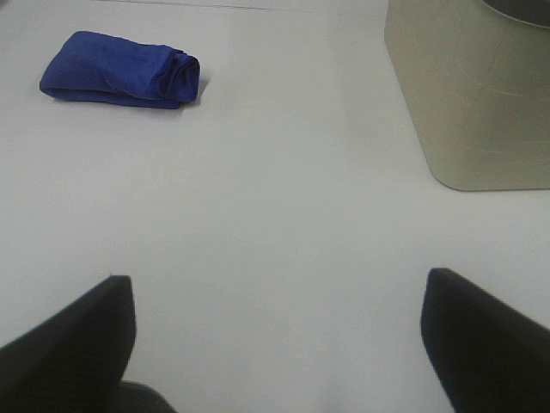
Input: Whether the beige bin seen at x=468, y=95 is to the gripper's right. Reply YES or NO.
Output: YES
